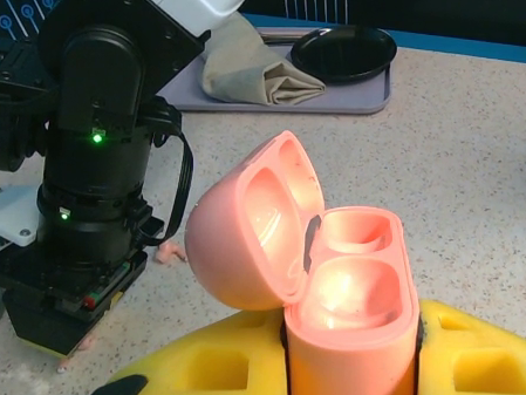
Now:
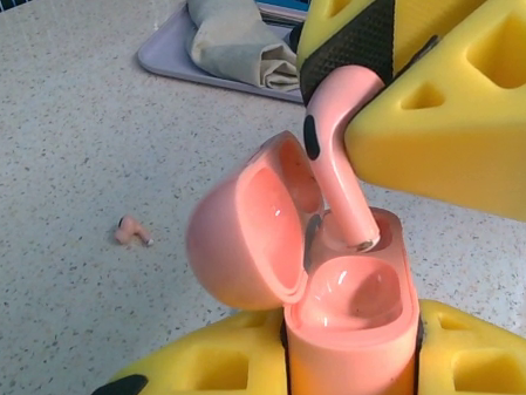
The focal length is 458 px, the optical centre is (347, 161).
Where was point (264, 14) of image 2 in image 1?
[265, 37]
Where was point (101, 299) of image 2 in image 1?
[151, 313]
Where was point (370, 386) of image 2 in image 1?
moved
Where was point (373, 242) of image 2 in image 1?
moved
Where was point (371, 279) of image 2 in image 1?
moved
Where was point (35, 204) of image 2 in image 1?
hidden
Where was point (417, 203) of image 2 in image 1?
[428, 186]
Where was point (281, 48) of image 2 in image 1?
[282, 66]
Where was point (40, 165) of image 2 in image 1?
hidden
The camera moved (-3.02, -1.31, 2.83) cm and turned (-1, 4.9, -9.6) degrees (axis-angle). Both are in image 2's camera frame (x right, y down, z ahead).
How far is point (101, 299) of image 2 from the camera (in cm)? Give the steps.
Match in image 1: (151, 313)
Lens distortion: small
Corrected for the turn = (151, 313) rotated by (1, -4.9, 9.6) degrees = (81, 271)
Disparity in y = 271 − 299 = -28 px
Pixels from centre = 271 − 161 = 110 px
Depth = (focal length × move down − pixels from centre × move ahead) ÷ disparity = (458 × (-1.31) − 110 × 2.83) ÷ (-28) = (-599.98 − 311.3) ÷ (-28) = -911.28 ÷ (-28) = 32.5 cm
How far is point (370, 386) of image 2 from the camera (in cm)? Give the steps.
Match in image 1: it moved, so can't triangulate
Depth by eye ≈ 6.4 cm
